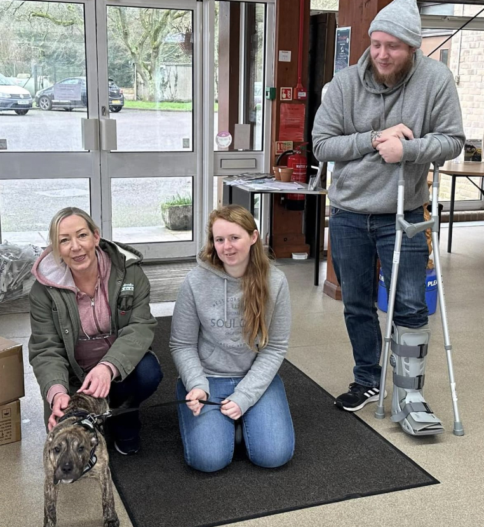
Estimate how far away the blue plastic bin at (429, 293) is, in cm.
431.2
